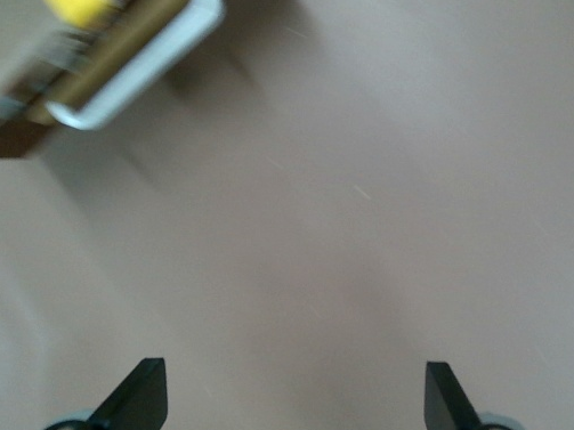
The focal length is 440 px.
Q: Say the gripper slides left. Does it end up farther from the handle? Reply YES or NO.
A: NO
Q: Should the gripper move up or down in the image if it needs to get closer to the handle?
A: up
